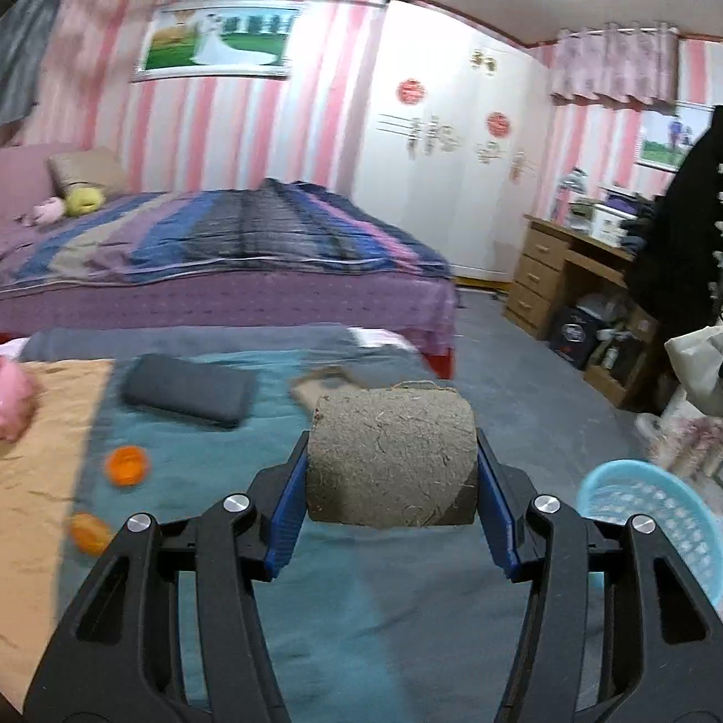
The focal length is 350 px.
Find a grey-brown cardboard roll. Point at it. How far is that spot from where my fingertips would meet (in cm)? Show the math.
Where the fingertips would meet: at (389, 443), depth ≈ 13.1 cm
Grey-brown cardboard roll: at (391, 457), depth ≈ 10.0 cm
Forward = object depth - fingertip depth = 10.0 - 13.1 = -3.1 cm
Right of the fingertips ≈ 0.1 cm
Down from the fingertips ≈ -0.4 cm
Distance = √(forward² + right² + down²) = √((-3.1)² + 0.1² + (-0.4)²) = 3.1 cm
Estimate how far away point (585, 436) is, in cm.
124.3
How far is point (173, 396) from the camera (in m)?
0.30
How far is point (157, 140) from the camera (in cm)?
181.3
